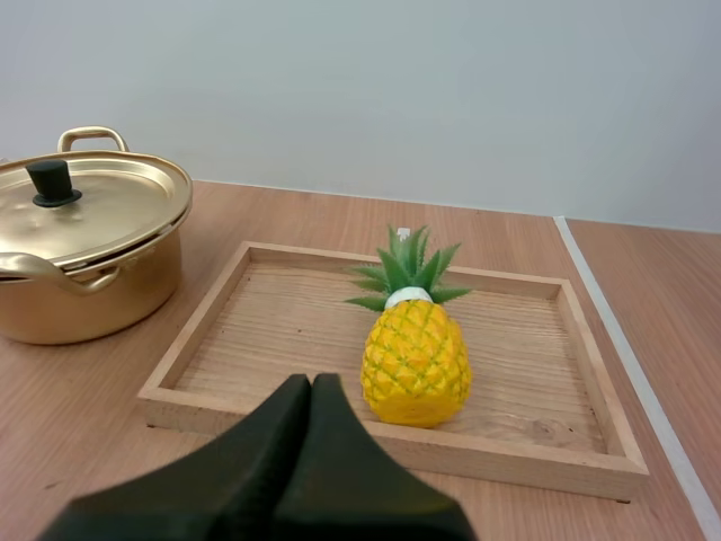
What is the direct line distance between point (95, 187) and the wooden tray at (269, 337), in millimeters?
166mm.
How far off is point (470, 197) from whoever took this picture, in millimeters?
466mm.
Is point (215, 144) nearer to the point the photo was taken from than the wooden tray at (269, 337)? Return a boolean.
False
How much farther away does point (518, 18) sit than point (95, 187), in millimeters?
56mm.
Relative to the camera, is point (428, 353) nearer than point (230, 34)? Return a boolean.
True
Give the depth of point (421, 475) relative to the camera. Use millimeters.
226mm.
